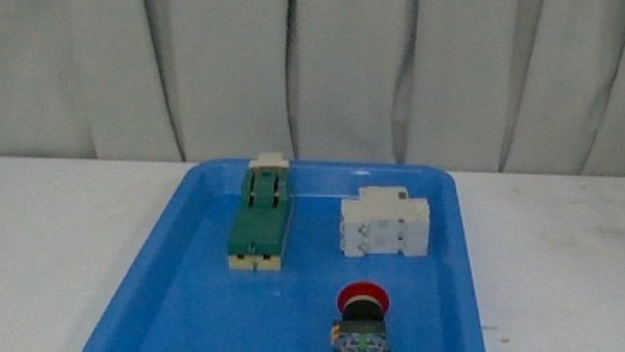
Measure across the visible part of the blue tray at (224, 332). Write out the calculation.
Physical size ≈ 25.9 cm
Edge pixels: (128, 274), (472, 289)
Apparent size = √((472 − 128)² + (289 − 274)²) = 344 px
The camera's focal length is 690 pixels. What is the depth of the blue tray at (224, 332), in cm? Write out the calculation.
Distance = focal length × physical size / apparent size = 690 × 25.9 / 344 = 52.0 cm
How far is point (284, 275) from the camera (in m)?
0.575
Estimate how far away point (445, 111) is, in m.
0.699
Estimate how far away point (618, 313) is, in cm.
54.9
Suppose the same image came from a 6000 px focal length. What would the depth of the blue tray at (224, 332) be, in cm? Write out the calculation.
Distance = focal length × physical size / apparent size = 6000 × 25.9 / 344 = 451.7 cm
